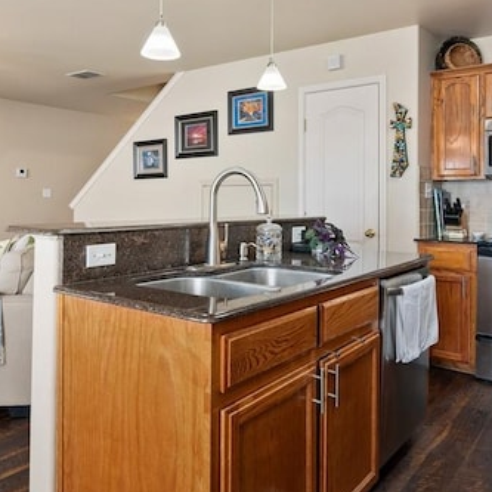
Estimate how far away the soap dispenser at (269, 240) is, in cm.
249.6
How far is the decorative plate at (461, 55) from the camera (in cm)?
400.8
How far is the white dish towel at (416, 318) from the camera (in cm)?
225.0
